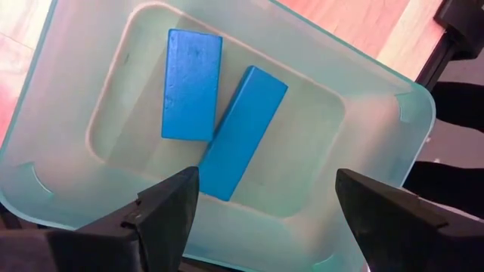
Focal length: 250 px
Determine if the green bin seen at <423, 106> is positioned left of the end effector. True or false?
false

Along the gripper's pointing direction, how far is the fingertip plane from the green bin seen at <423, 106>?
Estimated 1.5 inches.

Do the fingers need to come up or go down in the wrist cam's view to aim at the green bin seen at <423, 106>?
Shift up, then it points at the green bin seen at <423, 106>.

